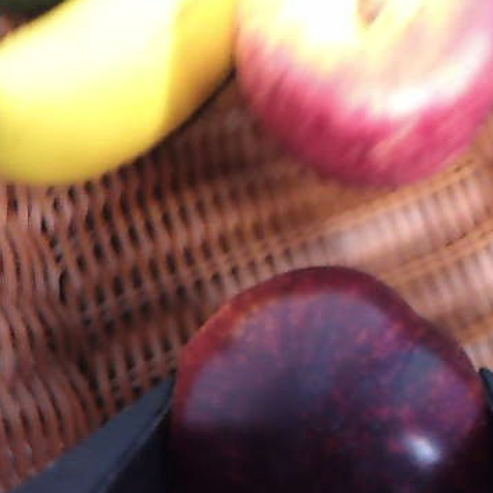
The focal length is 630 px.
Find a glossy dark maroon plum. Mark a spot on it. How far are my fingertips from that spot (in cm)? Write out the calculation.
Where the fingertips would meet: pixel (336, 391), depth ≈ 12.3 cm
Glossy dark maroon plum: pixel (331, 420), depth ≈ 9.2 cm
Forward = object depth − fingertip depth = 9.2 − 12.3 = -3.1 cm
Right of the fingertips ≈ -0.1 cm
Down from the fingertips ≈ -0.3 cm
Total distance = √(forward² + right² + down²) = √((-3.1)² + (-0.1)² + (-0.3)²) = 3.1 cm
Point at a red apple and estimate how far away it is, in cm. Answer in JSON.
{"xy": [374, 40], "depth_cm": 14.0}
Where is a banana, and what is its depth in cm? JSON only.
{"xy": [96, 78], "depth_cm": 14.9}
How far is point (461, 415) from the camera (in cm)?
9.7
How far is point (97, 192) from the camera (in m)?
0.192
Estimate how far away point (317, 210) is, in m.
0.195
